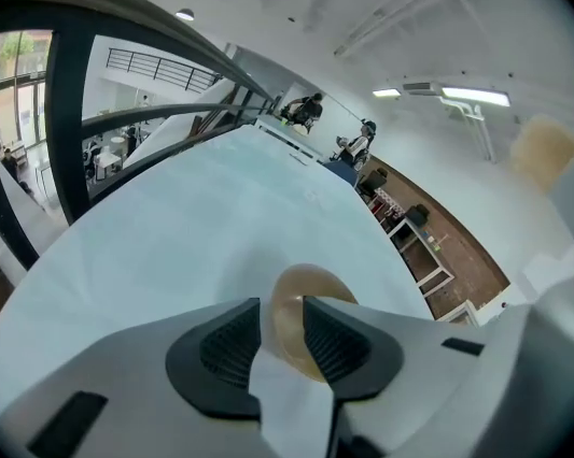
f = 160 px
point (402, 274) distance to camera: 46.1cm
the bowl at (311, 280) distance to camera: 15.0cm
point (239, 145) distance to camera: 48.5cm
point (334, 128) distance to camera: 479.7cm
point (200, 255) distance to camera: 17.1cm
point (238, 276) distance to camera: 18.0cm
